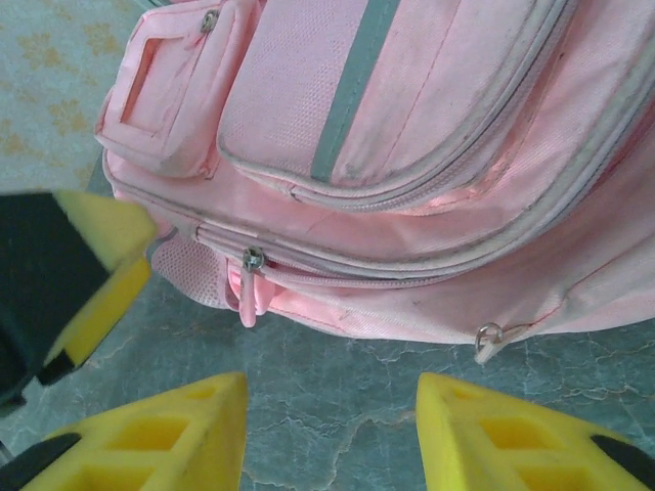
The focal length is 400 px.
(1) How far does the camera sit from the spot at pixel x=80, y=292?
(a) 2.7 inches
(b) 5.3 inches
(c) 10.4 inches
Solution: b
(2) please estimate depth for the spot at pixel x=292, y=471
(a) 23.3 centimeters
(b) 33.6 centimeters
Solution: a
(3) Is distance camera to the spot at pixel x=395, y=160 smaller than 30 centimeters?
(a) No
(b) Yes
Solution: b
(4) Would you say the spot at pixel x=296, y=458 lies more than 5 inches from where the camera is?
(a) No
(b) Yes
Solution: b
